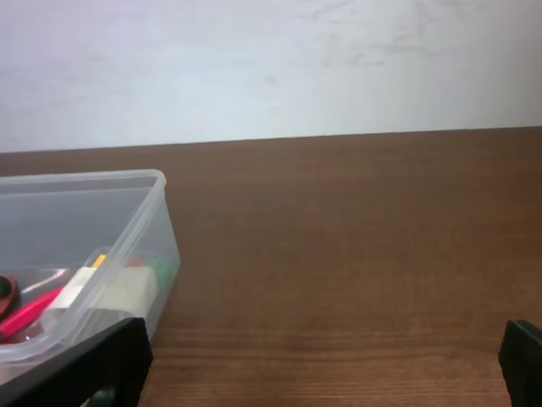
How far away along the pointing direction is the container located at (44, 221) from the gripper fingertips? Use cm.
Around 23.6 cm forward.
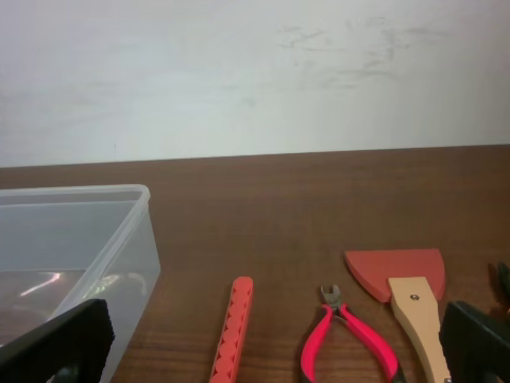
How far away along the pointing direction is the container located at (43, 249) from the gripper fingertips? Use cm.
Around 24.3 cm forward.
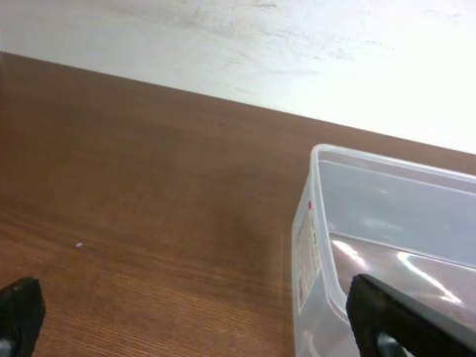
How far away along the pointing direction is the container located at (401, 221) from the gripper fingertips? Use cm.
Around 20.9 cm forward.
